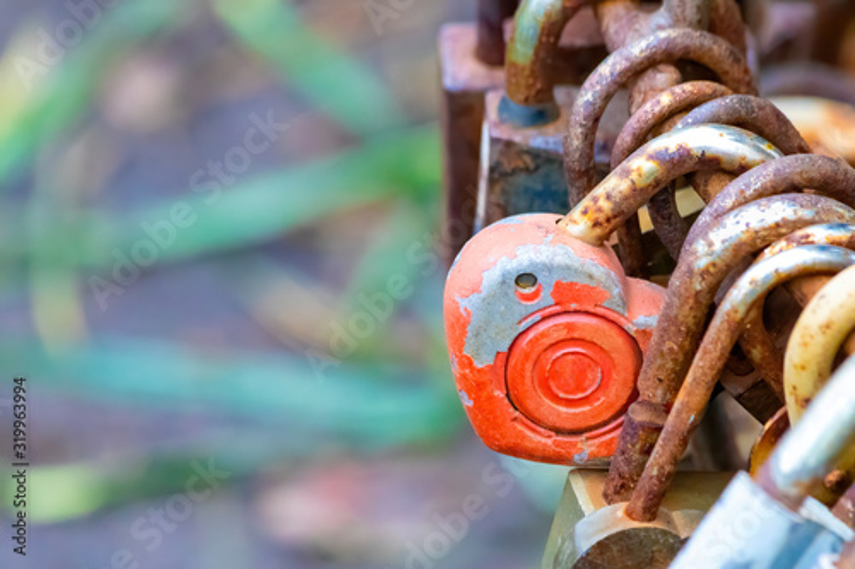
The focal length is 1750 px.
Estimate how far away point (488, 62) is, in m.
0.460
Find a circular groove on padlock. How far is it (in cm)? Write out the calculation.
Location: (573, 371)
Opposite edges: (508, 385), (640, 359)
Size in pixels = sqrt((640 - 508)^2 + (385 - 359)^2) = 135 px
Real size ≈ 2.4 cm
Depth = focal length * real size / size in pixels = 1750 * 2.4 / 135 = 31.1 cm
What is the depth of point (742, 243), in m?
0.281
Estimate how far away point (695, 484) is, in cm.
31.6
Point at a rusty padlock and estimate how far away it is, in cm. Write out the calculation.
Location: (561, 287)
Opposite edges: (483, 438), (695, 127)
Size in pixels = sqrt((695 - 483)^2 + (438 - 127)^2) = 376 px
Real size ≈ 6.6 cm
Depth = focal length * real size / size in pixels = 1750 * 6.6 / 376 = 30.7 cm
